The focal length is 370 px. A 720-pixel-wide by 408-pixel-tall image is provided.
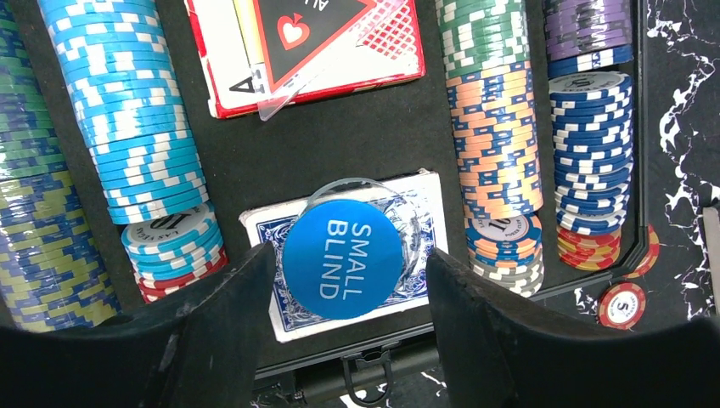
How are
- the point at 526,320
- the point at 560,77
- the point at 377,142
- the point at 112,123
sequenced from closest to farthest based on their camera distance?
the point at 526,320 → the point at 112,123 → the point at 377,142 → the point at 560,77

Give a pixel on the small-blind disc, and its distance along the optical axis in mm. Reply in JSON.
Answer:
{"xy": [343, 263], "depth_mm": 147}

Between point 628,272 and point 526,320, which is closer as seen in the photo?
point 526,320

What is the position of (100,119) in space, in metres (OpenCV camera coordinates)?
(-0.093, -0.032, 0.133)

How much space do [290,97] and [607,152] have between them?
5.87 inches

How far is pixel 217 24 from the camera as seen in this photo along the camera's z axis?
140 millimetres

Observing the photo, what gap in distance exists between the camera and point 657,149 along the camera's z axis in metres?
0.255

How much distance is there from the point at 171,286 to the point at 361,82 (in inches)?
4.55

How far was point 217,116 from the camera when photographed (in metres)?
0.147

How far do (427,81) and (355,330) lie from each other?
0.124 meters

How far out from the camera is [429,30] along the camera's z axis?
0.528 feet

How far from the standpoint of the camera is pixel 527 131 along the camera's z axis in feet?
0.529

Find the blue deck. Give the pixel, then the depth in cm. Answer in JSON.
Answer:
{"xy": [425, 200], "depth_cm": 17.0}

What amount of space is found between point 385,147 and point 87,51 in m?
0.119

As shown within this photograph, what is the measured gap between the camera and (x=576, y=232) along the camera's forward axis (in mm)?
190

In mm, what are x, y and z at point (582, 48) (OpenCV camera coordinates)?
(102, -71, 162)

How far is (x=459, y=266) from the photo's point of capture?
11.6 cm

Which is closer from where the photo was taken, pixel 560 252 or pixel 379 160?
pixel 379 160

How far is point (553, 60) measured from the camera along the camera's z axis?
17.1 centimetres
